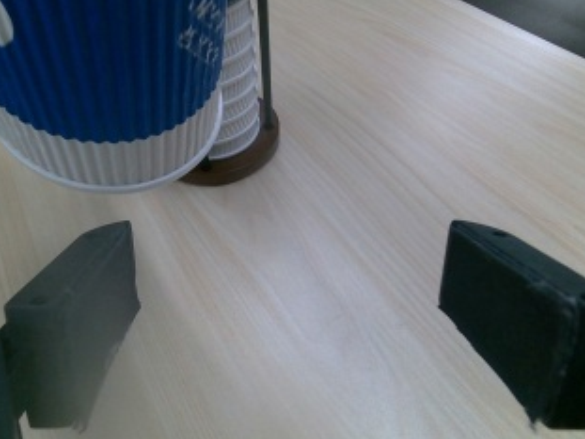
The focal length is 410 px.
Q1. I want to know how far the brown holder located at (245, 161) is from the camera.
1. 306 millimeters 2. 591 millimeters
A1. 1

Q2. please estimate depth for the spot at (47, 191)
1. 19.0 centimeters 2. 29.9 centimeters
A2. 2

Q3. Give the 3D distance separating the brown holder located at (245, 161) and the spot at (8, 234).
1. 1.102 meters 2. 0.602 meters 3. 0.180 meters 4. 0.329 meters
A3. 3

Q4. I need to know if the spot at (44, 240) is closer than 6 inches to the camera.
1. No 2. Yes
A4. 1

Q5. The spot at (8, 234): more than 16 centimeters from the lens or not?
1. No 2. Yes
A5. 2

